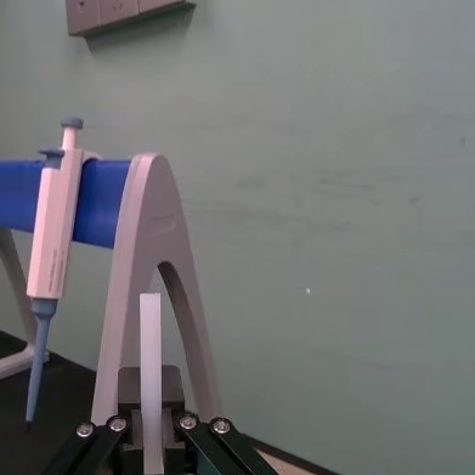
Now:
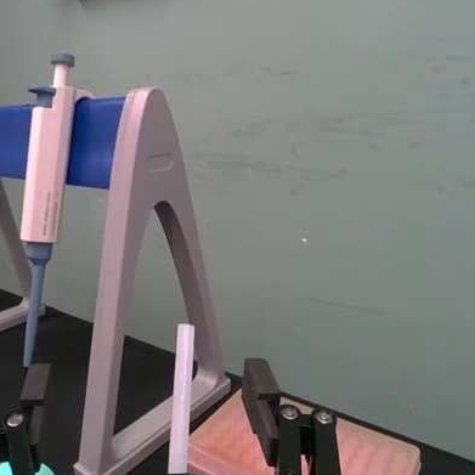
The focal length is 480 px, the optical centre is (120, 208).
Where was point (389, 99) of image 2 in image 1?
[389, 155]
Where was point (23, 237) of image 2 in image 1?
[29, 293]
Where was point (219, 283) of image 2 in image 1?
[223, 331]
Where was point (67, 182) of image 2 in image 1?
[73, 239]
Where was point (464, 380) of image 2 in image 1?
[473, 440]
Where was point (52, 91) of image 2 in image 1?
[61, 153]
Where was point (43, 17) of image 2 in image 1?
[55, 66]
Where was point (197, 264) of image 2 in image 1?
[198, 321]
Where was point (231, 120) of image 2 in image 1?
[235, 171]
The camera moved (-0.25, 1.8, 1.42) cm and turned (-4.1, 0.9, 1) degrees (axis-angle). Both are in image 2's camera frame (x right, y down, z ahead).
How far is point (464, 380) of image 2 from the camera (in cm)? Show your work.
In image 1: (473, 440)
Lens distortion: too large to triangulate
Estimated depth ≈ 57.0 cm
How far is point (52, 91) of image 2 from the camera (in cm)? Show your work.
In image 1: (61, 153)
Lens distortion: small
With the camera's turn undone = (61, 153) rotated by (4.1, -0.9, -1) degrees = (51, 119)
Parallax in y = 119 − 91 = 28 px
Pixels from centre = 119 − 208 = -89 px
Depth = (focal length × move down − pixels from centre × move ahead) / parallax = (480 × 1.8 − (-89) × 1.42) / 28 = (864 − (-126.38)) / 28 = 990.38 / 28 = 35.4 cm
